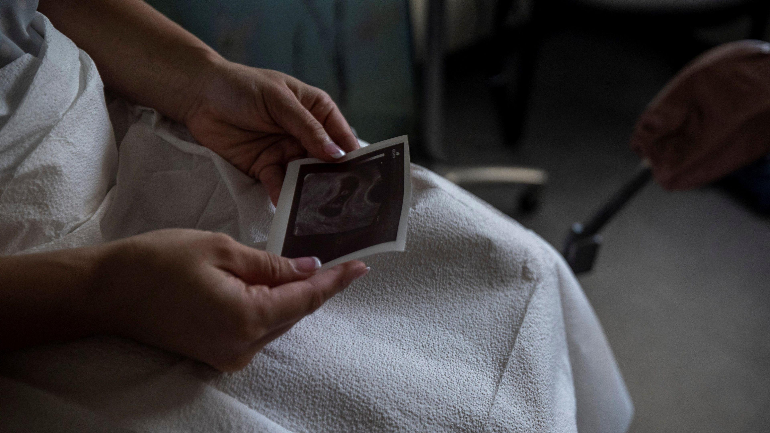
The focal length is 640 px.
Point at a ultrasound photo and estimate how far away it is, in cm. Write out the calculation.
Location: (344, 205)
Opposite edges: (267, 243), (409, 172)
Apparent span = √((409 − 267)² + (243 − 172)²) = 159 px
Physical span ≈ 9.5 cm
Distance = focal length × physical span ÷ apparent span = 640 × 9.5 ÷ 159 = 38.2 cm
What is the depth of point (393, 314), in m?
0.37
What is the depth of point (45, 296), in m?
0.29
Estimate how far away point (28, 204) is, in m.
0.34
